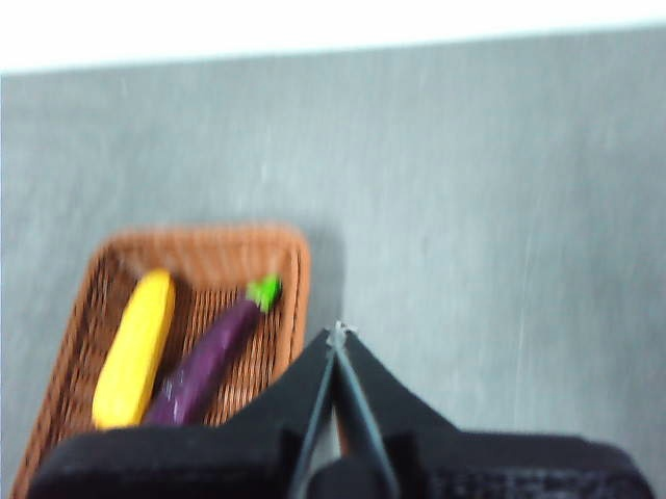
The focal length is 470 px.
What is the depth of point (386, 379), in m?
0.098
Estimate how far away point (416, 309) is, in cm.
41.3
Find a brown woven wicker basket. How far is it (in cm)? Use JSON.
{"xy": [211, 262], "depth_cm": 41.6}
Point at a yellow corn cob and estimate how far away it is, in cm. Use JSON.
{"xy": [121, 399], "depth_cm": 35.0}
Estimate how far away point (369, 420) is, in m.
0.083
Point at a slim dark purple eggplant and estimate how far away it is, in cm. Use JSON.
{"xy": [181, 402], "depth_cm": 34.4}
